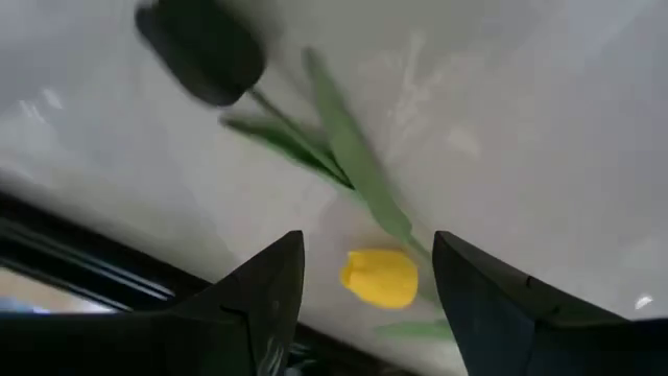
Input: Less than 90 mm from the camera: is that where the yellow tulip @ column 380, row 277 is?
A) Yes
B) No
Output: B
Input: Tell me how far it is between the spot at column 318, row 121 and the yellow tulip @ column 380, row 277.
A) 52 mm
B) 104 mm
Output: B
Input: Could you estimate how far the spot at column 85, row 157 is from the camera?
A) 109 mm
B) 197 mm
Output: B
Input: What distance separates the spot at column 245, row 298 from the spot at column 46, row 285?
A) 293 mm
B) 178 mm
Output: A
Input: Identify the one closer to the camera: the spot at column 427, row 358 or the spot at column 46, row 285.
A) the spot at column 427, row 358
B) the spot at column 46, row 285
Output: B
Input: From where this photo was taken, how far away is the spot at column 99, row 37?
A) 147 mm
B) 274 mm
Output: A
